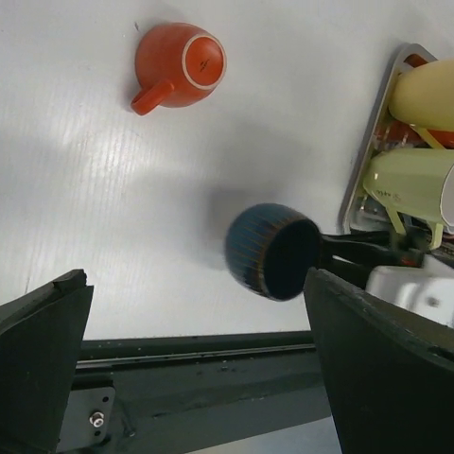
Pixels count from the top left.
### If the hand keeps moving straight where it points, how far until the fingertips are level with the tray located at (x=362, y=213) (mm)?
254mm more.

### you're the gripper. is the blue mug located at (x=271, y=241) less than 90mm from your fingertips? Return a boolean.
false

### How should I move, left or right, to get my gripper in line with the tray?
Confirmed: right.

### The small orange mug located at (x=179, y=61), relative to the gripper: left side or right side?
Left.

### Estimate how far from the lens the small orange mug located at (x=179, y=61) is. Measure in mm.
About 258mm from the camera.

